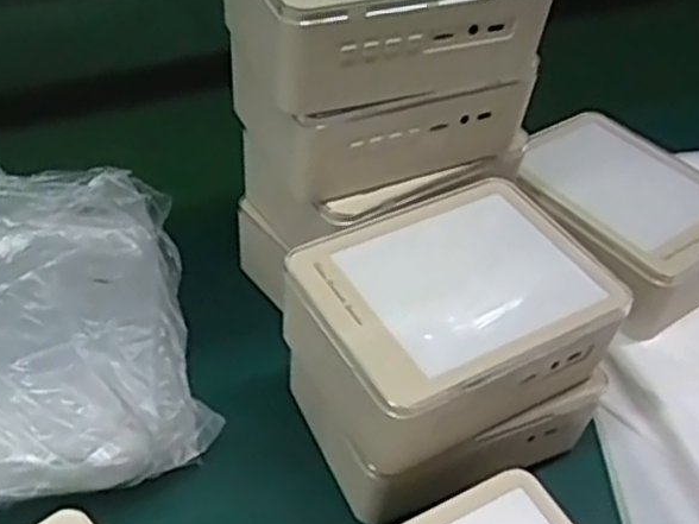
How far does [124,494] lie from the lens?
41.6cm

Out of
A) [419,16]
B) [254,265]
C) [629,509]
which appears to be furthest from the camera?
[254,265]

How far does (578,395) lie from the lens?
0.43 m

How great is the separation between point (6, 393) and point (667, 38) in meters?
0.90

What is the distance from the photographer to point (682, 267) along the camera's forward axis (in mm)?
474

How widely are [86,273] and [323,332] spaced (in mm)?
146

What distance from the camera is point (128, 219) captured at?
18.03 inches

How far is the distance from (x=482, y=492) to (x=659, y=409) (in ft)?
0.46

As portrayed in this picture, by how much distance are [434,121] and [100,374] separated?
21.0cm

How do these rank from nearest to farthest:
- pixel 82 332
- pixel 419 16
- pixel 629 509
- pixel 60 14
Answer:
pixel 419 16, pixel 82 332, pixel 629 509, pixel 60 14

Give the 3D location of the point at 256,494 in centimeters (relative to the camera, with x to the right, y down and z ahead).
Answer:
(-4.9, 12.2, 43.3)

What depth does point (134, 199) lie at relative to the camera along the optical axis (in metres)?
0.46

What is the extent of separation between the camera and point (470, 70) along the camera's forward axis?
406mm

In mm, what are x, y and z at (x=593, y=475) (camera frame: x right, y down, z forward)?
(132, 116, 463)

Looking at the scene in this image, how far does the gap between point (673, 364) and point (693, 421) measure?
3.6cm

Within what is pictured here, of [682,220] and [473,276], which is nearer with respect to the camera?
[682,220]

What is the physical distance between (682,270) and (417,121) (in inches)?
6.97

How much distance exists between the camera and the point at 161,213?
0.52 m

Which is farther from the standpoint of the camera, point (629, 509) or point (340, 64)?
point (629, 509)

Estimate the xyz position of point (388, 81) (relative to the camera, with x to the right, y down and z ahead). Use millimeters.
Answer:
(18, -86, 388)

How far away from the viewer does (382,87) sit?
1.274 feet

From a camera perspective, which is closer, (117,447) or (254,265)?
(117,447)

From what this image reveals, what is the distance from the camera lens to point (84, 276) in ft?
1.43
